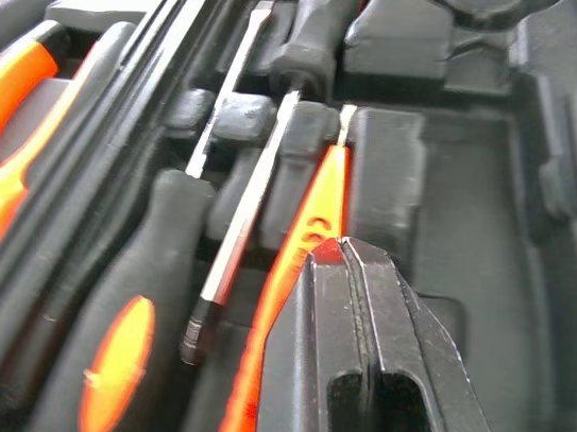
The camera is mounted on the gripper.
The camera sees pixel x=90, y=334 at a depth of 95 millimetres.
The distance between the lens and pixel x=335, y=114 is 127 millimetres.
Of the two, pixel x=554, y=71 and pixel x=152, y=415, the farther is pixel x=554, y=71.
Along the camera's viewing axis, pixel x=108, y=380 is 90 millimetres out.
